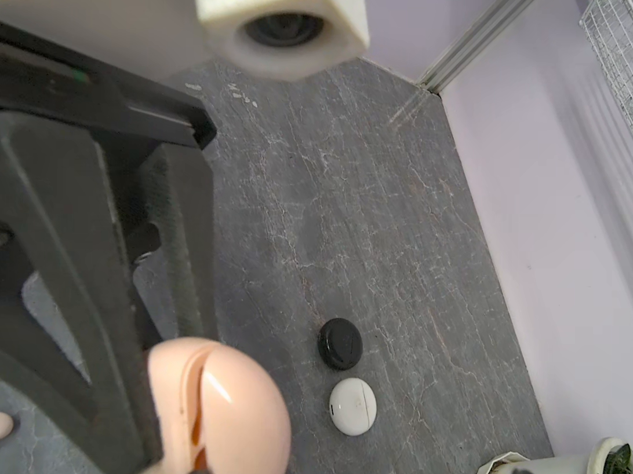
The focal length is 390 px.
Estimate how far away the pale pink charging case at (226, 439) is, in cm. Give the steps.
Real size ~ 3.2 cm
Opposite edges: (160, 427), (289, 451)
Size in the image = sqrt((289 - 160)**2 + (451 - 427)**2) = 131 px
Distance = focal length * real size / size in the image = 390 * 3.2 / 131 = 9.5 cm
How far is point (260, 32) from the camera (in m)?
0.08
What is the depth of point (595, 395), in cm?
56.4
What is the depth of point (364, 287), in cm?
46.3
